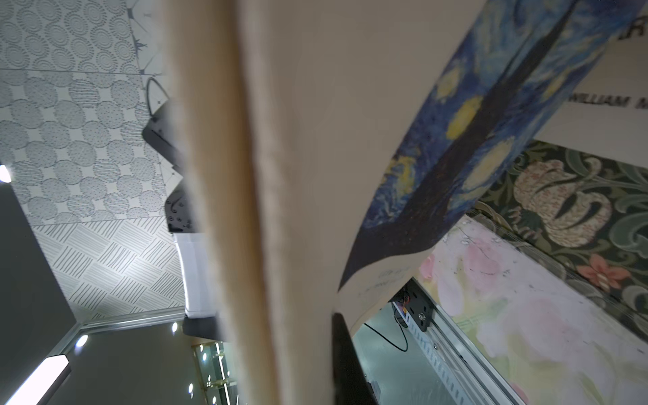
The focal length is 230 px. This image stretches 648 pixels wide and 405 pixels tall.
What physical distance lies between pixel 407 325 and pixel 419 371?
8.8 centimetres

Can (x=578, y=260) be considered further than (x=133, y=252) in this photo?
No

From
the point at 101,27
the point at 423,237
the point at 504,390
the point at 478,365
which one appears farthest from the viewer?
the point at 101,27

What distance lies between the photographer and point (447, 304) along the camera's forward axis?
405 millimetres

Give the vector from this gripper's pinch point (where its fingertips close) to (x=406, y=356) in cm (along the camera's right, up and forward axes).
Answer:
(20.7, -30.6, 45.3)

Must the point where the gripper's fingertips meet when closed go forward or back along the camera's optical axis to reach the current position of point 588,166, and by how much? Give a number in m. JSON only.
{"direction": "forward", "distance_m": 0.111}

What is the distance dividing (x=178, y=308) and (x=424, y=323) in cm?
76.7

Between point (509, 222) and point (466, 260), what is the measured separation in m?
0.100

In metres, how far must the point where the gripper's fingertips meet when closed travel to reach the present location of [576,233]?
0.271

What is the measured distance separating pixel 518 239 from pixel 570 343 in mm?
103

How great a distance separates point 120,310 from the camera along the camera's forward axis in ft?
2.388

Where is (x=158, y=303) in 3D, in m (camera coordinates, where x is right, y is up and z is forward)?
(-0.538, -0.325, 0.750)

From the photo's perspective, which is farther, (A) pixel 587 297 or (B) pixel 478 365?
(B) pixel 478 365

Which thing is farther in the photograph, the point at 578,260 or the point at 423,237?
the point at 578,260

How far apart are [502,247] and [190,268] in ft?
1.478

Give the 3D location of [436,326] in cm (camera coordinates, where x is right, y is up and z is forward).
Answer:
(22.5, -23.3, 44.0)

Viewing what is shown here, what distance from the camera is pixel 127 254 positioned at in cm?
67.6

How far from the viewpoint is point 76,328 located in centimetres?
68.8

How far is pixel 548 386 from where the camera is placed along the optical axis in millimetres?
258

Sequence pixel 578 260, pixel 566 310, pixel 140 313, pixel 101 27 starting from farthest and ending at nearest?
1. pixel 140 313
2. pixel 101 27
3. pixel 566 310
4. pixel 578 260

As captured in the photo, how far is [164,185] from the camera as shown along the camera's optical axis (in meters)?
0.639

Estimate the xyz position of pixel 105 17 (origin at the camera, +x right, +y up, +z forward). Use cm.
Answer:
(-48.4, 37.7, 50.6)

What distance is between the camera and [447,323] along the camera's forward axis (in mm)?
412

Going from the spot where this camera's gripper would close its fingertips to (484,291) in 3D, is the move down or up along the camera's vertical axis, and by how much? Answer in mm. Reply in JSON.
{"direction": "down", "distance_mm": 76}

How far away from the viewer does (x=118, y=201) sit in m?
0.626

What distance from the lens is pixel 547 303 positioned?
25.2 cm
